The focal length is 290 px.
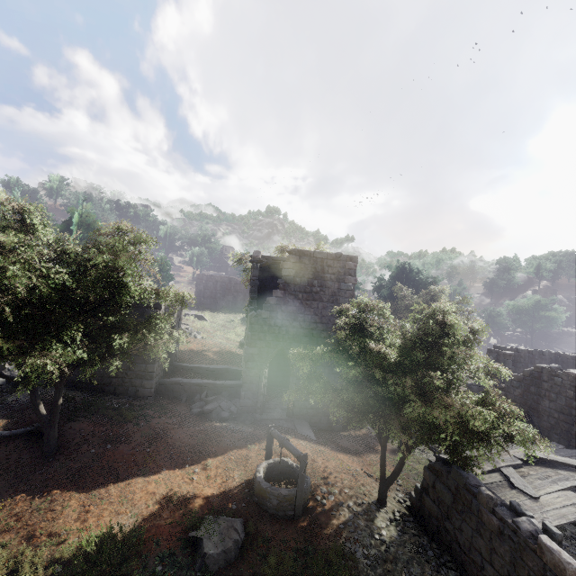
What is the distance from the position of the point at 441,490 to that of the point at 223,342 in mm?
25361

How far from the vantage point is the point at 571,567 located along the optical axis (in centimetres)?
565

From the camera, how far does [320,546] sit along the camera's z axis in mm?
8633

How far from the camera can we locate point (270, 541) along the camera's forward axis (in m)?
8.48

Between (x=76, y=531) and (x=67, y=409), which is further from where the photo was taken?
(x=67, y=409)

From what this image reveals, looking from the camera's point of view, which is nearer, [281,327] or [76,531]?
[76,531]

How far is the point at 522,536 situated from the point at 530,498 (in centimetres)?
411

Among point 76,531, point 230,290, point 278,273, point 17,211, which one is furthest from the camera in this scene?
point 230,290

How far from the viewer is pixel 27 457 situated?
9750mm

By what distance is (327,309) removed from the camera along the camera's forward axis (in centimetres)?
1680

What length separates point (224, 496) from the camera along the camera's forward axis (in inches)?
387

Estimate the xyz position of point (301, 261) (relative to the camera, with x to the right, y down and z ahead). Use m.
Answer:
(0.75, -1.53, 16.56)

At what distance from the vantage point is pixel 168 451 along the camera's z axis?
11203 millimetres

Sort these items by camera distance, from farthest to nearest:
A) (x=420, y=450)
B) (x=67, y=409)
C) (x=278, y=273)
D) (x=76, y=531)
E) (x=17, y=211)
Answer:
(x=278, y=273)
(x=420, y=450)
(x=67, y=409)
(x=17, y=211)
(x=76, y=531)

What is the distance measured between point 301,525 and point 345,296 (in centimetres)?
1089

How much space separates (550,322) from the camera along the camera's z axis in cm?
6556

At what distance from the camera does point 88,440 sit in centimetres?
1088

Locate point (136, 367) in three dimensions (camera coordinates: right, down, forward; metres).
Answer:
(-8.00, 4.20, 15.19)

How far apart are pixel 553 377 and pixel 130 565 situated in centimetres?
1992

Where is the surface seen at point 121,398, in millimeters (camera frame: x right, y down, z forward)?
(-8419, 5590, 14602)

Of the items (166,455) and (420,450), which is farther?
(420,450)

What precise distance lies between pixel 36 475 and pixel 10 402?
5652mm

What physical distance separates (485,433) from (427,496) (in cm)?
313
